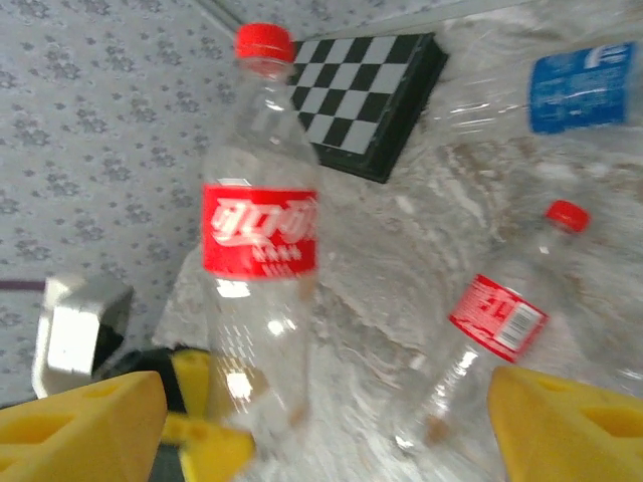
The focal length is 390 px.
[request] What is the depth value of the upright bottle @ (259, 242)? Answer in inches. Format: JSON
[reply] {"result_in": 7.6}
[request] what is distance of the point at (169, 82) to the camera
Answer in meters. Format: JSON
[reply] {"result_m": 0.716}
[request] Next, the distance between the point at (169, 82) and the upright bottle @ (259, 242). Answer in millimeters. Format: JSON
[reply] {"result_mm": 650}
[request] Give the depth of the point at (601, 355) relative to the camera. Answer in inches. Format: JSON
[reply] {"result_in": 11.5}
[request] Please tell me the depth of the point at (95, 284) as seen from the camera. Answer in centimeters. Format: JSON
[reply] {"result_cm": 21.9}
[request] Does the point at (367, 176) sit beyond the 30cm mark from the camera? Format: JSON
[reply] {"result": true}
